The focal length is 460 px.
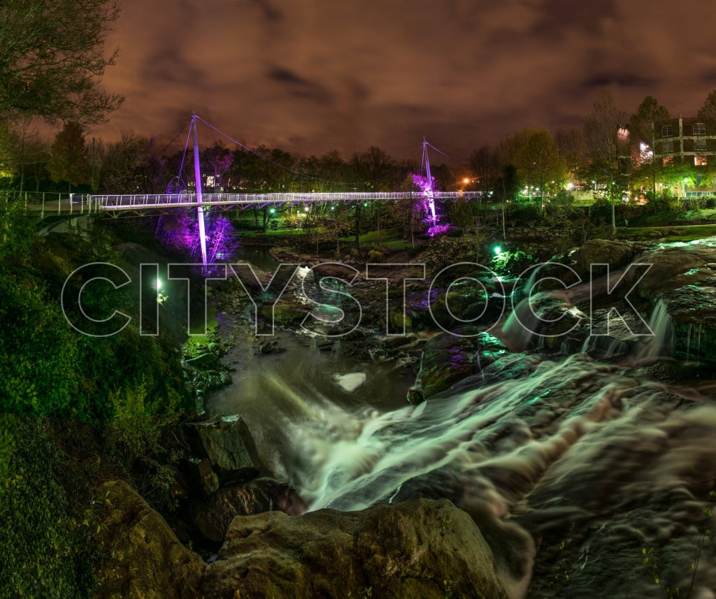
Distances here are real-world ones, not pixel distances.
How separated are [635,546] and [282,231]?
189 feet

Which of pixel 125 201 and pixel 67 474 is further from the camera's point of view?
pixel 125 201

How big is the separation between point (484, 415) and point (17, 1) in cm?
1610

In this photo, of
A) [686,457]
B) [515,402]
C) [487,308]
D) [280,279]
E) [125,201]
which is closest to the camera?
[686,457]

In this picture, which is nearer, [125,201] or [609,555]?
[609,555]

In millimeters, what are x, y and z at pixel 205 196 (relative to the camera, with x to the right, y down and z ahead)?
(-12113, -8242, 36500)

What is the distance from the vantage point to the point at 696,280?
14859 mm

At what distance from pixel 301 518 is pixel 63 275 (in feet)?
31.9

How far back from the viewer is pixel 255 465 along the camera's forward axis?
34.9ft

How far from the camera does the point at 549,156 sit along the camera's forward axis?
163ft

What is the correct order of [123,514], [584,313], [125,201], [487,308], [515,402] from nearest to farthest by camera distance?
[123,514] → [515,402] → [584,313] → [487,308] → [125,201]

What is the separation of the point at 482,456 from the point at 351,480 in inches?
122

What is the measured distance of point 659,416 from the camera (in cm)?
990

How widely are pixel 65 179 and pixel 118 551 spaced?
52797mm

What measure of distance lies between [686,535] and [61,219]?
20159mm

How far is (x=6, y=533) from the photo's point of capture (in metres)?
5.43

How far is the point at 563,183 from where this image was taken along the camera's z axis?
51688 mm

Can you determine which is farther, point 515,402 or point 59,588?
point 515,402

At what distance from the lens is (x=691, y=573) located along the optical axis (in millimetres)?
5520

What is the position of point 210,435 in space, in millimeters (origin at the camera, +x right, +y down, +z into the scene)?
(-3367, 3103, 10484)

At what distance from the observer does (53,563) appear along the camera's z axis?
5.40m

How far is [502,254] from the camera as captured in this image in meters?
33.5

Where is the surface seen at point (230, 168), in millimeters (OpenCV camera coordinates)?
(-18674, -19134, 67062)
